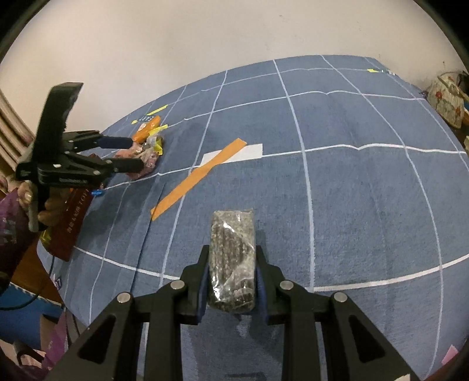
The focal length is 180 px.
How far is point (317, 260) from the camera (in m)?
0.11
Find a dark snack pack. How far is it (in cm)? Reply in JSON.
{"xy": [232, 258], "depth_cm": 9.6}
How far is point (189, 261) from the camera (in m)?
0.15
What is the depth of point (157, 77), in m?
0.42
